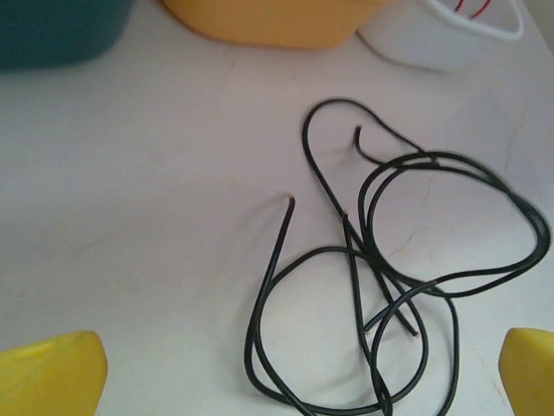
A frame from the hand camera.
lens-to-point (245, 268) distance ... 189mm
point (132, 327) depth (from camera) ... 156mm
point (372, 83) camera depth ... 298mm
